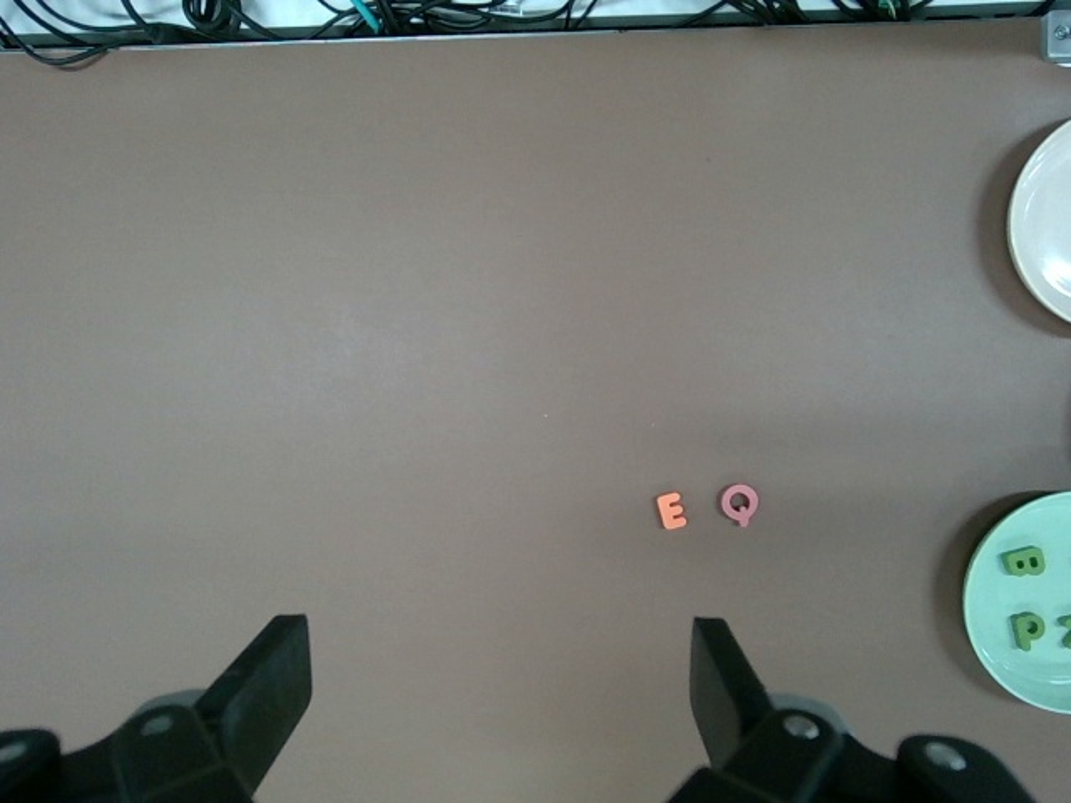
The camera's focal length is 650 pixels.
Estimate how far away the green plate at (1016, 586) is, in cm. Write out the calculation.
Real span ≈ 17.0 cm
Opposite edges: (1017, 509), (1017, 696)
Span in pixels = 696 − 509 = 187 px
Depth = focal length × real span ÷ span in pixels = 650 × 17.0 ÷ 187 = 59.1 cm
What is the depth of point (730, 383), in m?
0.596
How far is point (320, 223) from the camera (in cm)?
60.1
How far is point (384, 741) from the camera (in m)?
0.615
